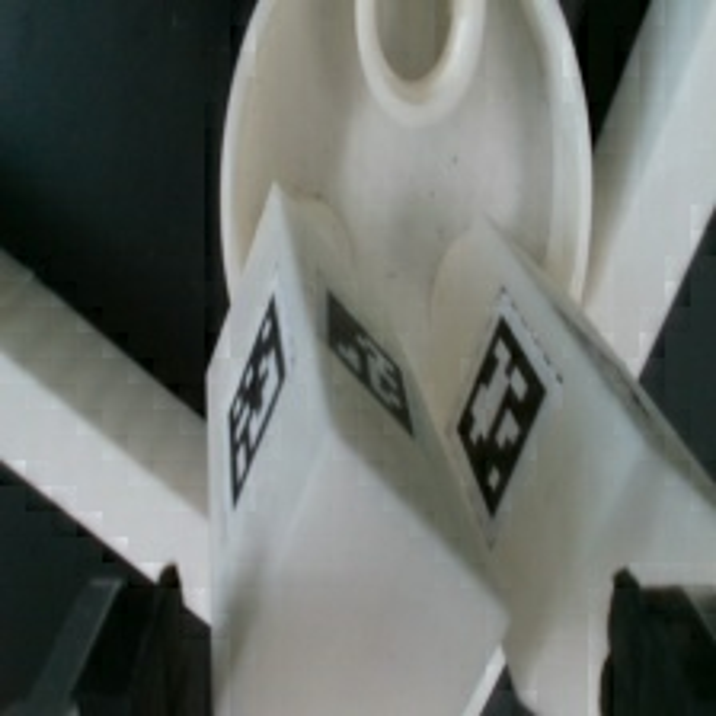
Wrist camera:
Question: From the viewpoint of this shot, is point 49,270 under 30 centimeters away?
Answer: Yes

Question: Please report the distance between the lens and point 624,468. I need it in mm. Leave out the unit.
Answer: 88

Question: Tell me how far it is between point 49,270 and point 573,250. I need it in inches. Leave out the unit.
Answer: 6.7

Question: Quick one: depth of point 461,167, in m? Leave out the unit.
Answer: 0.159

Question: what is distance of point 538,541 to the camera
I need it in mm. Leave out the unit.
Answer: 100

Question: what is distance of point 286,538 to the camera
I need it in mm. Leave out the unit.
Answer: 78

